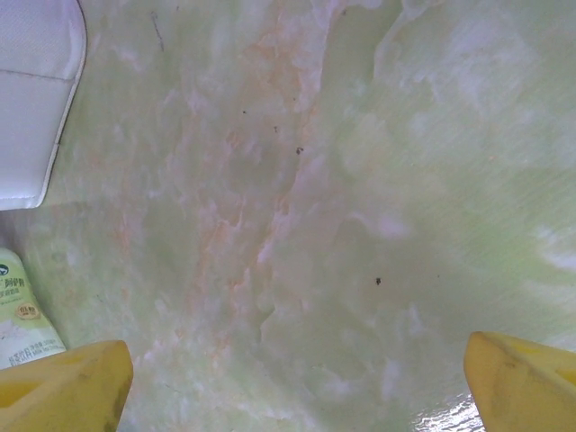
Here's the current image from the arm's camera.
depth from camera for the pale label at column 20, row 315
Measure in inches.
roughly 15.9 in

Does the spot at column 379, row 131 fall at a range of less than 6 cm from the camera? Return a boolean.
false

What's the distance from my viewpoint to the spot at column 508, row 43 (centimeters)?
roughly 11.5 cm

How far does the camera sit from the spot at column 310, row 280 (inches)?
roughly 7.1 in

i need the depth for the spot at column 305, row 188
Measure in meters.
roughly 0.173 m

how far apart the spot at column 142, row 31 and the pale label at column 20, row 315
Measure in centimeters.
roughly 36.7 cm

